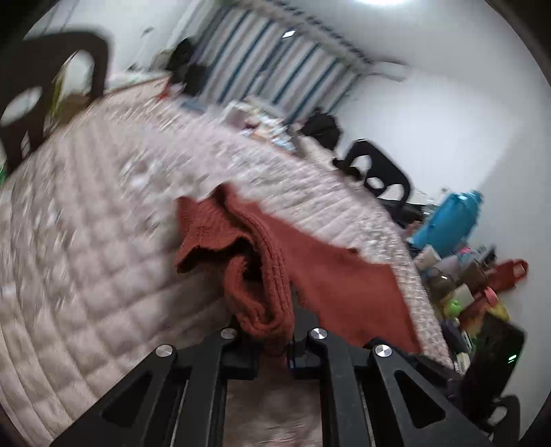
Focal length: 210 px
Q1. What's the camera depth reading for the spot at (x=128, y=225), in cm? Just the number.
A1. 16.6

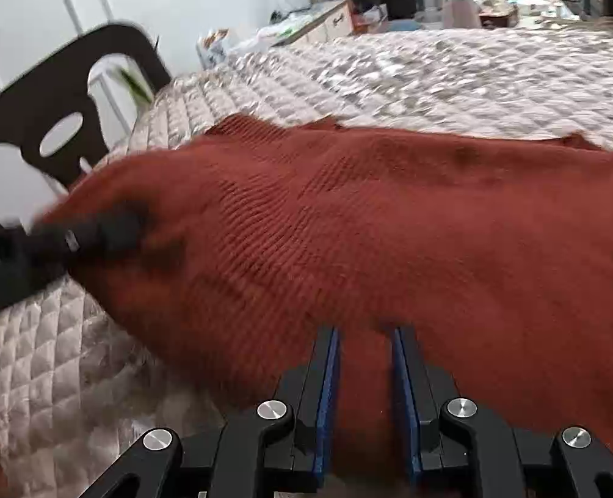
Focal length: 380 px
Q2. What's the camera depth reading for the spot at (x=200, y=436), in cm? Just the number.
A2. 7.7

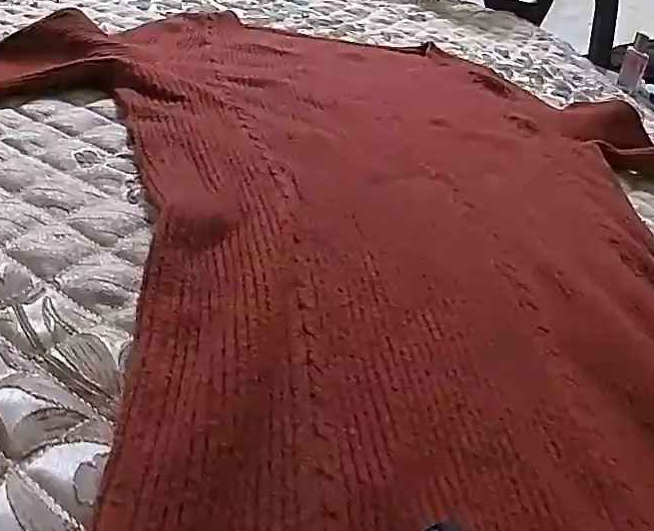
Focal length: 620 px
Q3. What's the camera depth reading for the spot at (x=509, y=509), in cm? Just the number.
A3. 16.0

